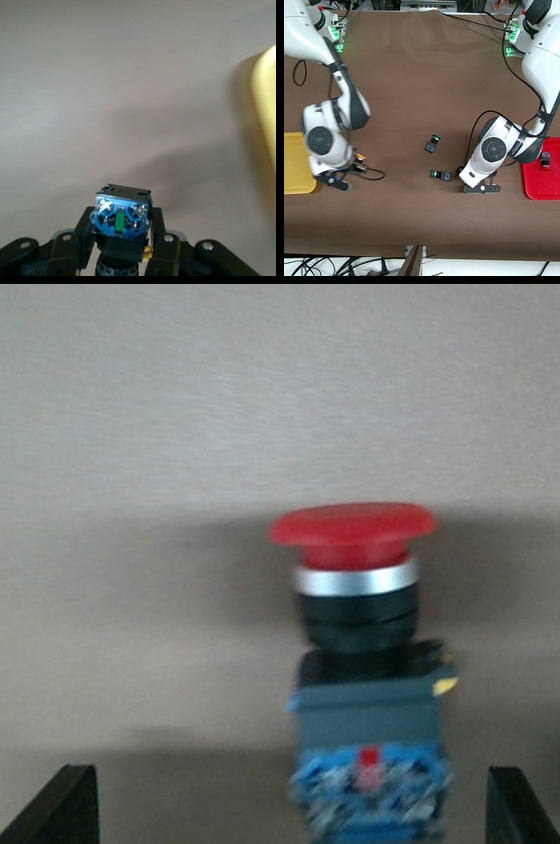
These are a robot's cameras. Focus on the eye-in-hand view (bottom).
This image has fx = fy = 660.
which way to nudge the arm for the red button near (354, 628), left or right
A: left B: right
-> B
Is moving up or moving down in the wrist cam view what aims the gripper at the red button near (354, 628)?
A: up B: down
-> A
